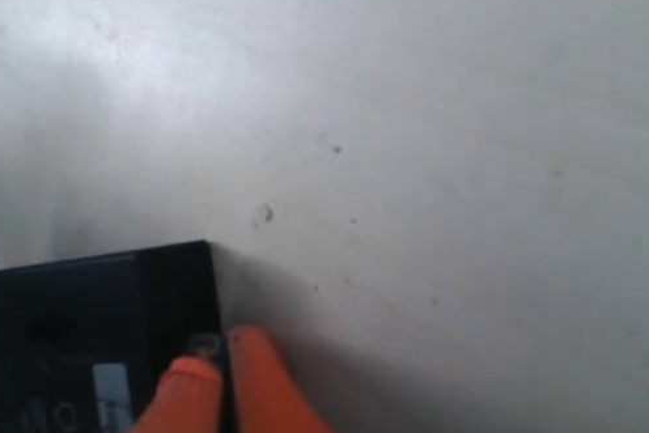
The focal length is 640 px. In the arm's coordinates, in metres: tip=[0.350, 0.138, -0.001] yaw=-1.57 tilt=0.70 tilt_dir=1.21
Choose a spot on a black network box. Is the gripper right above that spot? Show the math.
Black network box: pixel (64, 351)
Going straight down, the gripper lands at: (273, 358)
Offset right in the image: about -0.030 m
Offset up in the image: about 0.002 m
Image right, in the arm's axes = (cos(yaw), sin(yaw)) = (cos(-1.57), sin(-1.57)) = (0.001, -1.000)
Image up, in the arm's axes = (-sin(yaw), cos(yaw)) = (1.000, 0.001)
Move = offset right * image right + offset up * image up = -0.030 * (0.001, -1.000) + 0.002 * (1.000, 0.001) = (0.002, 0.030) m
New position = tip + move = (0.350, 0.138) + (0.002, 0.030) = (0.352, 0.168) m
Length of the move = sqrt(0.002^2 + 0.030^2) = 0.030 m
Lined up (within 0.02 m)? 0.030 >= 0.02, so no
